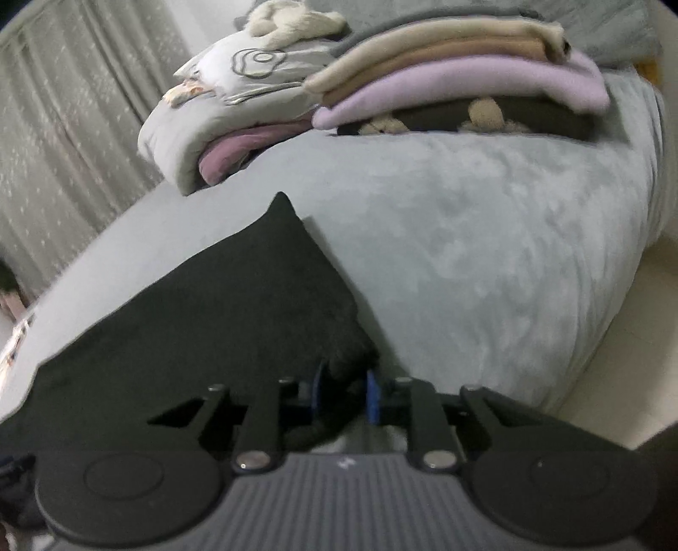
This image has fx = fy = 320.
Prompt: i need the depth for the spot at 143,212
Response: Maybe 910 mm.

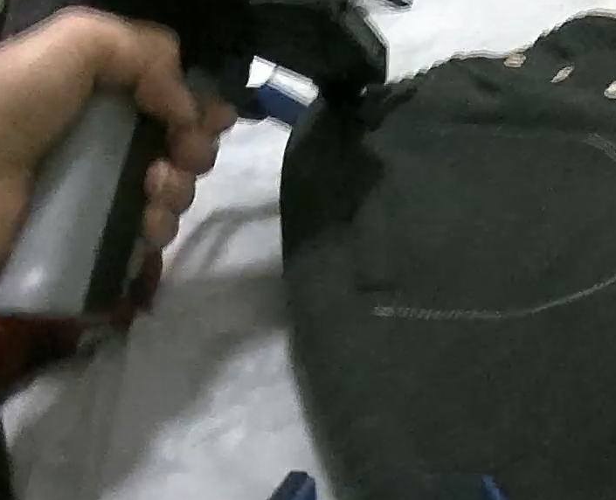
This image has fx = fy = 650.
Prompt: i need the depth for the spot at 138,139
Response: Maybe 227 mm.

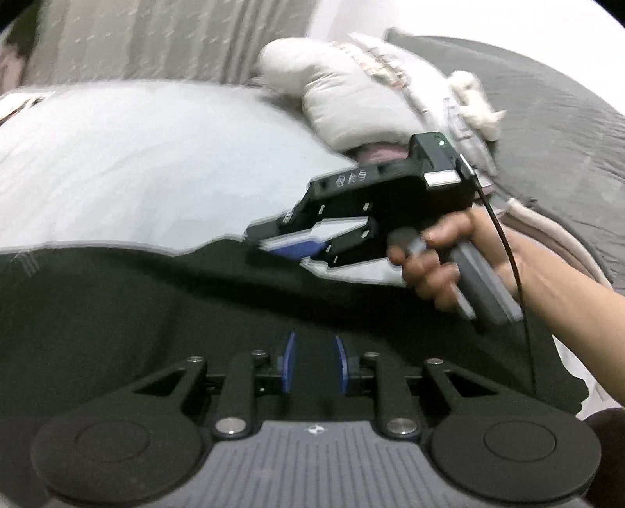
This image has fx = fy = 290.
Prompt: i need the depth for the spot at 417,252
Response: Maybe 202 mm.

